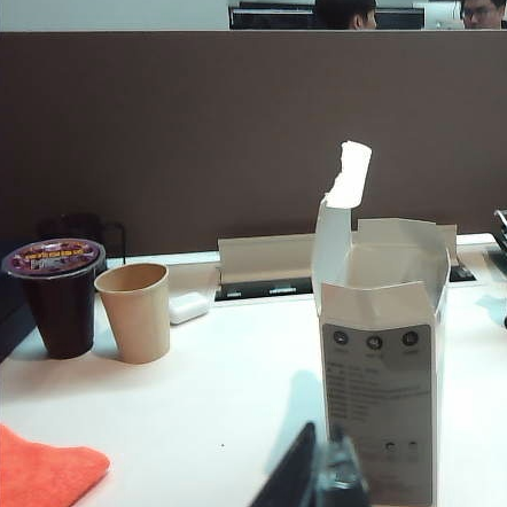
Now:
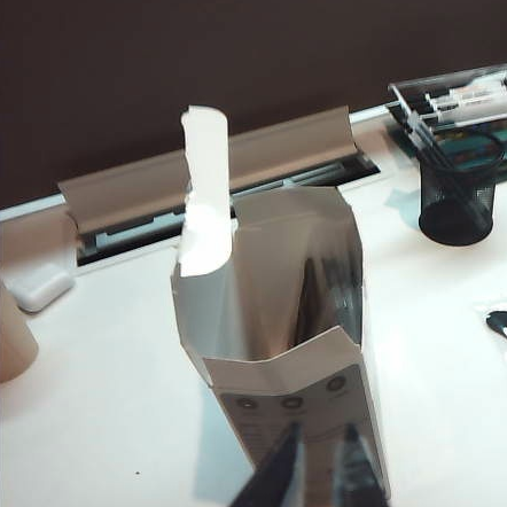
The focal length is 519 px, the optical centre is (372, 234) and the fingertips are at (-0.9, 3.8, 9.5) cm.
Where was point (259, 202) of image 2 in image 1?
[376, 224]
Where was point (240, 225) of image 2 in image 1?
[358, 240]
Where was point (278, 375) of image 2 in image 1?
[370, 308]
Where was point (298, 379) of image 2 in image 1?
[384, 319]
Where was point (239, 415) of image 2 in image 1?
[331, 351]
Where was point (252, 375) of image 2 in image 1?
[351, 304]
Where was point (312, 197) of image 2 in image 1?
[418, 231]
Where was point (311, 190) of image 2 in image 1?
[418, 224]
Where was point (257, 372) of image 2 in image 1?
[355, 300]
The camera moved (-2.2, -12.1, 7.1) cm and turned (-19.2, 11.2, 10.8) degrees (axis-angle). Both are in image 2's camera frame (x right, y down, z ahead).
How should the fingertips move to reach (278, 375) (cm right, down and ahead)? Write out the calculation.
Same point in image 1: (370, 308)
Lens distortion: small
Corrected for the turn = (370, 308) rotated by (19.2, -11.2, -10.8) degrees = (264, 141)
Parallax in y = 141 - 375 = -234 px
Pixels from centre = 141 - 234 = -93 px
Depth = (focal length * move down - pixels from centre * move ahead) / parallax = (519 * (-12.1) - (-93) * 7.1) / (-234) = (-6279.9 - (-660.3)) / (-234) = -5619.6 / (-234) = 24.0 cm
Right of the camera = (x - centre x) * depth / focal length = (278 - 372) * 24.0 / 519 = -4.3 cm
Down from the camera = (y - centre y) * depth / focal length = (375 - 234) * 24.0 / 519 = 6.5 cm
From the fingertips = (right, down, depth) - fingertips = (-4.3, 6.5, 24.0) - (-0.9, 3.8, 9.5) = (-3.4, 2.7, 14.5) cm
Between the fingers? no
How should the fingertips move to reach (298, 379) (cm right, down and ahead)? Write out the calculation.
Same point in image 1: (384, 319)
Lens distortion: small
Corrected for the turn = (384, 319) rotated by (19.2, -11.2, -10.8) degrees = (281, 150)
Parallax in y = 150 - 379 = -229 px
Pixels from centre = 150 - 234 = -84 px
Depth = (focal length * move down - pixels from centre * move ahead) / parallax = (519 * (-12.1) - (-84) * 7.1) / (-229) = (-6279.9 - (-596.4)) / (-229) = -5683.5 / (-229) = 24.8 cm
Right of the camera = (x - centre x) * depth / focal length = (298 - 372) * 24.8 / 519 = -3.5 cm
Down from the camera = (y - centre y) * depth / focal length = (379 - 234) * 24.8 / 519 = 6.9 cm
From the fingertips = (right, down, depth) - fingertips = (-3.5, 6.9, 24.8) - (-0.9, 3.8, 9.5) = (-2.6, 3.1, 15.3) cm
Between the fingers? no
